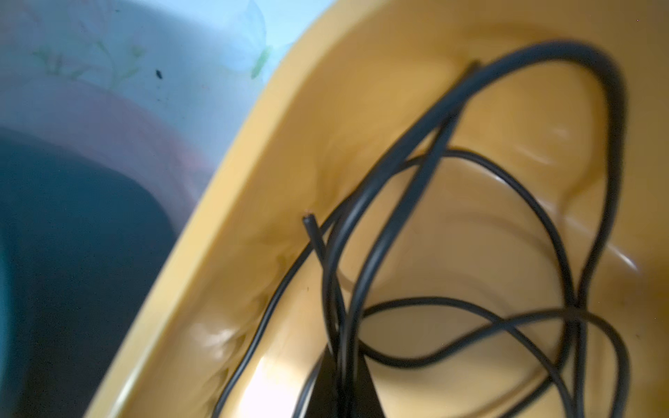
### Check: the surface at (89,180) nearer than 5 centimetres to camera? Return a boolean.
false

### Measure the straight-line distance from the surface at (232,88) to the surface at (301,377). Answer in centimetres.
~12.8 centimetres

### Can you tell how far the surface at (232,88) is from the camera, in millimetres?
It's roughly 112 millimetres from the lens.

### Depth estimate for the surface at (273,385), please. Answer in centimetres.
The surface at (273,385) sits about 10.5 centimetres away.

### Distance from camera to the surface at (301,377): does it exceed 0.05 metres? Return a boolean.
true

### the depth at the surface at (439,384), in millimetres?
It's 101 millimetres away.

